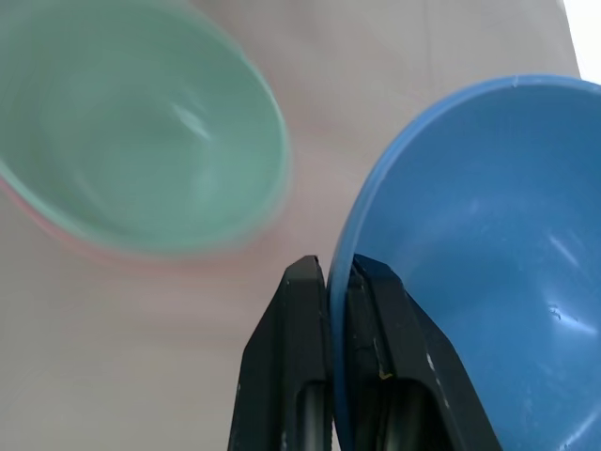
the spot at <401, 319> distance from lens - 0.07 m
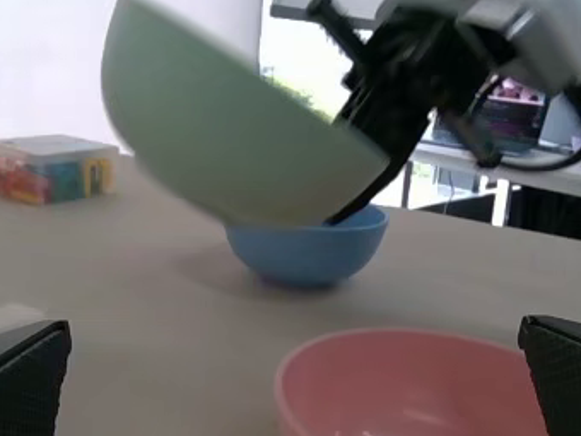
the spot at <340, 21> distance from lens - 0.35 m
